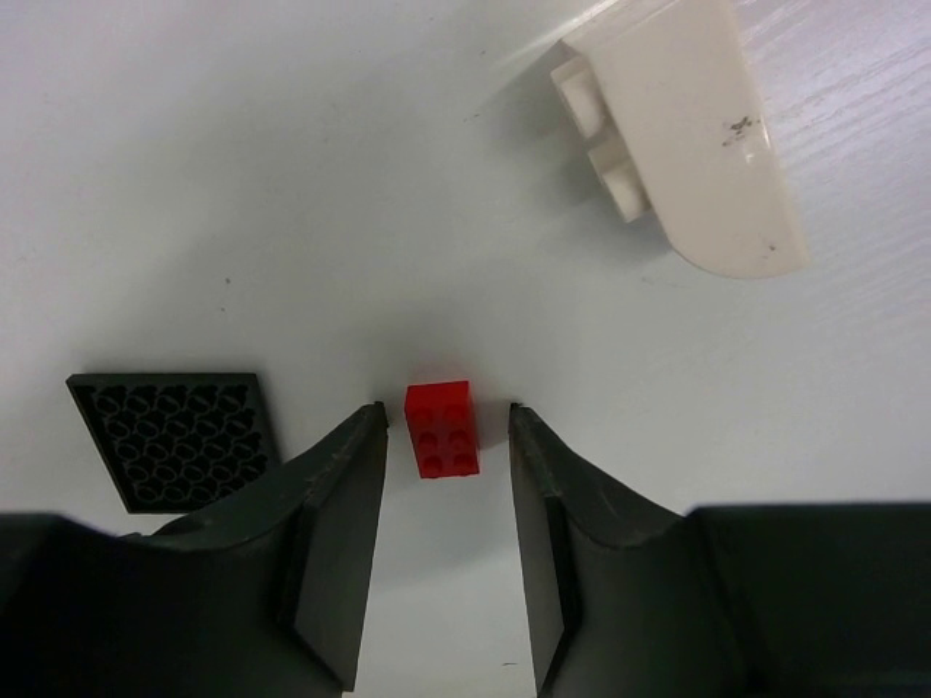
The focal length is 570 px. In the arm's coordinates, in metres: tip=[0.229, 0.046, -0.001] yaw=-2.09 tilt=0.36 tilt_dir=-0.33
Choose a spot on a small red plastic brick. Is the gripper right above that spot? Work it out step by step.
Small red plastic brick: pixel (438, 407)
Going straight down, the gripper lands at: (445, 420)
Error right in the image ≈ -0.001 m
Error up in the image ≈ 0.008 m
Image right, in the arm's axes = (cos(yaw), sin(yaw)) = (cos(-2.09), sin(-2.09)) = (-0.496, -0.868)
Image up, in the arm's axes = (-sin(yaw), cos(yaw)) = (0.868, -0.496)
Move = error right · image right + error up · image up = -0.001 · (-0.496, -0.868) + 0.008 · (0.868, -0.496) = (0.007, -0.003) m
Goal = tip + move = (0.229, 0.046) + (0.007, -0.003) = (0.236, 0.043) m
Length of the move = √(0.007² + (-0.003)²) = 0.008 m
Lined up (within 0.02 m)? 0.008 < 0.02, so yes
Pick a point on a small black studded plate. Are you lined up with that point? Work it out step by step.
Small black studded plate: pixel (182, 439)
Going straight down, the gripper lands at: (445, 420)
Error right in the image ≈ -0.072 m
Error up in the image ≈ -0.008 m
Image right, in the arm's axes = (cos(yaw), sin(yaw)) = (cos(-2.09), sin(-2.09)) = (-0.496, -0.868)
Image up, in the arm's axes = (-sin(yaw), cos(yaw)) = (0.868, -0.496)
Move = error right · image right + error up · image up = -0.072 · (-0.496, -0.868) + (-0.008) · (0.868, -0.496) = (0.029, 0.066) m
Goal = tip + move = (0.229, 0.046) + (0.029, 0.066) = (0.258, 0.112) m
Length of the move = √(0.029² + 0.066²) = 0.072 m
Lined up (within 0.02 m)? 0.072 ≥ 0.02, so no
